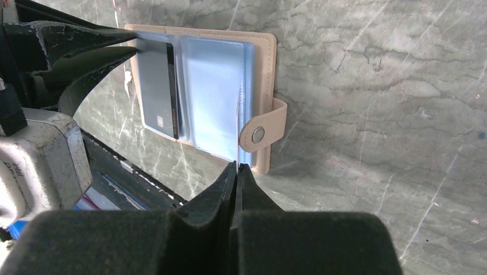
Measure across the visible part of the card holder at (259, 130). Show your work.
Real size ~ 9.8 cm
Edges: (200, 148), (208, 30)
Size in the image = sqrt((208 - 200)**2 + (148 - 30)**2) = 118 px
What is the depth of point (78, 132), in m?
0.102
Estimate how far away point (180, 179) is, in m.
0.284
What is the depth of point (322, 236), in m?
0.031
